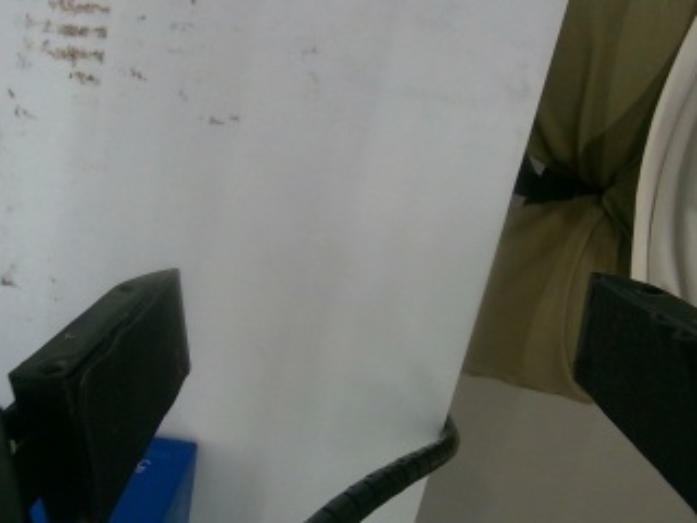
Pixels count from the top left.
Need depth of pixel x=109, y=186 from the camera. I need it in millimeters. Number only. 246
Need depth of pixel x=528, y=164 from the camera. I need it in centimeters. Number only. 45.2
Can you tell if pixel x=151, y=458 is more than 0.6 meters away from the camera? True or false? False
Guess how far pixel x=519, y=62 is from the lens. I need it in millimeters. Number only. 249
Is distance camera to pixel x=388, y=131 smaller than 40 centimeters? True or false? True
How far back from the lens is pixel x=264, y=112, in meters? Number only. 0.245
